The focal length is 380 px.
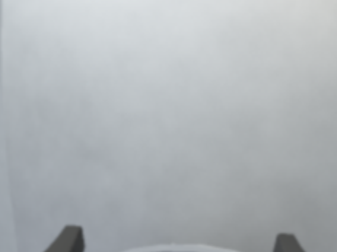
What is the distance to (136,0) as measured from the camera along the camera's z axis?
0.656ft

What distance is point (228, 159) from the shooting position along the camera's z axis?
0.187 m

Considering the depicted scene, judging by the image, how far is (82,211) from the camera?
22.2 cm

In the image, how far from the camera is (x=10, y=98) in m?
0.237

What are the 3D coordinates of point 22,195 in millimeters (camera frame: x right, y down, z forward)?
(-98, 46, 239)

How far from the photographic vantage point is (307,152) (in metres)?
0.173

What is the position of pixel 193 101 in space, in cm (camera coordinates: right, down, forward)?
(1.3, -1.3, 19.2)

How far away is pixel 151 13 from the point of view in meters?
0.197

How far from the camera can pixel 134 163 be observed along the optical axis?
0.206 meters

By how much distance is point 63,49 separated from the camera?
21.9 centimetres

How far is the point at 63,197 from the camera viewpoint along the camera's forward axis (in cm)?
22.6
